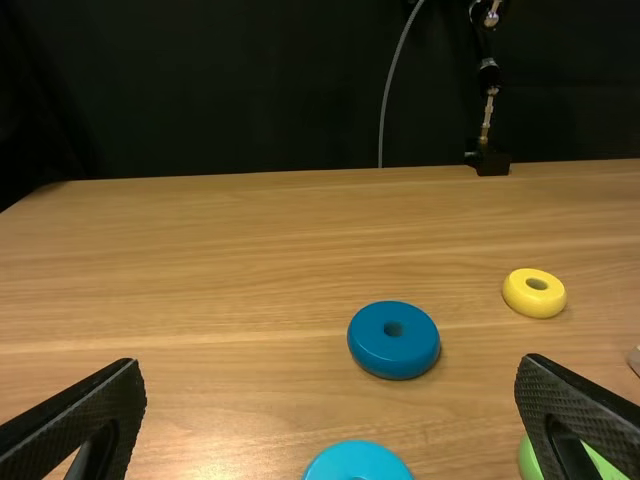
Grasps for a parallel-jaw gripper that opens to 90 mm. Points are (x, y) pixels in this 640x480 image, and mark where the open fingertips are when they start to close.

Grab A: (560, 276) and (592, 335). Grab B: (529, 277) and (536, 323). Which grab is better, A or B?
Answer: B

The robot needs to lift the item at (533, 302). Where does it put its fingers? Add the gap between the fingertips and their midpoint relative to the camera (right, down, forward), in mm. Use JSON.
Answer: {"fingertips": [[489, 286], [578, 314]], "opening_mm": 70, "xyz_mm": [176, 52, 329]}

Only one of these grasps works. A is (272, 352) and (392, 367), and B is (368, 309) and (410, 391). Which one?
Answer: B

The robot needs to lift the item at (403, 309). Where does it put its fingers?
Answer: [[334, 337], [452, 353]]

